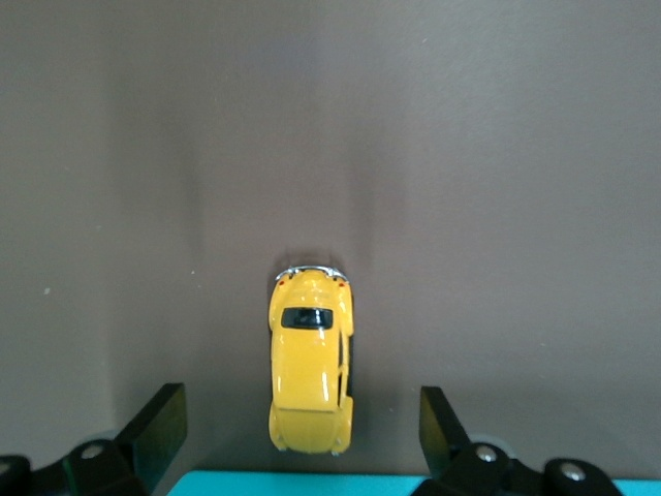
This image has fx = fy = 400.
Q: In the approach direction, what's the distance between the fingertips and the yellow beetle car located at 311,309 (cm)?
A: 3.5 centimetres
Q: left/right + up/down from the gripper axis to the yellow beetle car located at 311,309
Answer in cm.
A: right: 0.1 centimetres and up: 2.7 centimetres
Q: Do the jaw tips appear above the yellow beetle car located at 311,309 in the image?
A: no
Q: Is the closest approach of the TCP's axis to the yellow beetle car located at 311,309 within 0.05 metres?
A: yes
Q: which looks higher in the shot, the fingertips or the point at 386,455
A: the fingertips
